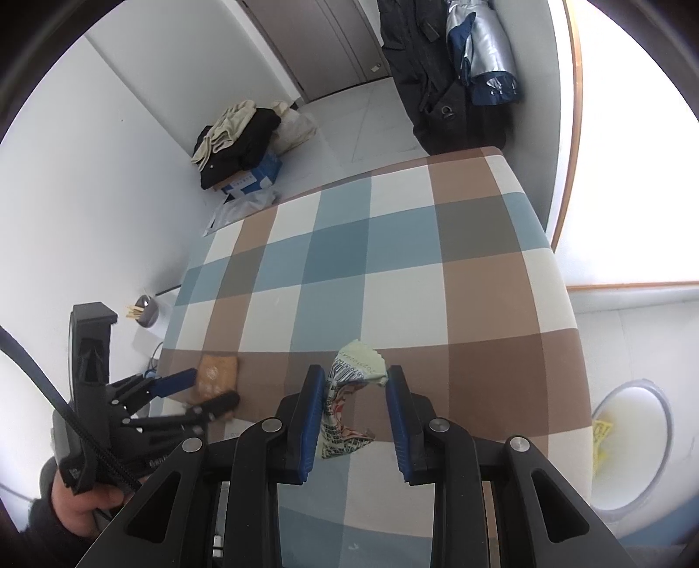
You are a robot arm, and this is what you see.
Query: how far away is point (431, 441) from the camera in this shot
a) 110 mm
b) 72 mm
c) 47 mm
Result: b)
Query: Can you tell how far point (446, 379) is from the camera?
a) 155 mm
b) 326 mm
Result: a)
Query: distance from point (258, 364) to point (545, 355)?
a) 218 mm
b) 469 mm
Result: a)
Query: What's the 3D distance point (436, 196) to point (260, 255)?
a) 194 mm
b) 124 mm
Result: a)
